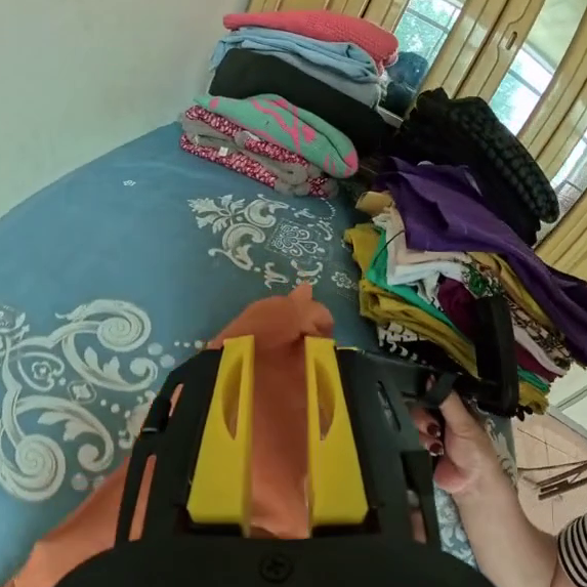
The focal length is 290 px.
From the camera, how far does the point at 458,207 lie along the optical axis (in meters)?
0.487

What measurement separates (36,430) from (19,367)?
11.1 centimetres

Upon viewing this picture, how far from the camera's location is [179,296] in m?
0.505

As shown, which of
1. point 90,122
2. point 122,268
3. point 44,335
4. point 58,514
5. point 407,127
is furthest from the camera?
point 407,127

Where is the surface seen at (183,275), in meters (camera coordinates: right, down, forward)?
(-0.213, -0.041, 0.545)

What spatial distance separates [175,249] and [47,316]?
29.1cm

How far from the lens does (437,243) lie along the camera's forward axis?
448 mm

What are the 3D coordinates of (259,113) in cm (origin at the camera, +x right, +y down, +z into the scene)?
(-9.0, -54.2, 78.4)

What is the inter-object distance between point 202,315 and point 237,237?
258mm

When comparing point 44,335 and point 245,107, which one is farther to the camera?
point 245,107

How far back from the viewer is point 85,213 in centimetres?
57.2

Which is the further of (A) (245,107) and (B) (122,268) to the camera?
(A) (245,107)

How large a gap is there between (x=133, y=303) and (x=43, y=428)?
25.6 centimetres

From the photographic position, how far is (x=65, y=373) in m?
0.331

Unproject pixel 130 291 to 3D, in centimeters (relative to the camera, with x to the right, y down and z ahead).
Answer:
(-29.2, -1.4, 47.4)

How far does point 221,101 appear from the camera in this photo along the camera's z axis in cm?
77.7

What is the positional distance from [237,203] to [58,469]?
0.734 metres

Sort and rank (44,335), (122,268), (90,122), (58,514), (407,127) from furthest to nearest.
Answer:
1. (407,127)
2. (90,122)
3. (122,268)
4. (44,335)
5. (58,514)

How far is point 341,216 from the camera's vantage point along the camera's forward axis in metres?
0.927

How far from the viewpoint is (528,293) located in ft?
1.459

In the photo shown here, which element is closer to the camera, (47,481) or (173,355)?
(47,481)

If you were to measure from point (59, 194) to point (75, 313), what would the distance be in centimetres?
43.8

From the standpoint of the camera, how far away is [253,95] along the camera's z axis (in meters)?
0.803
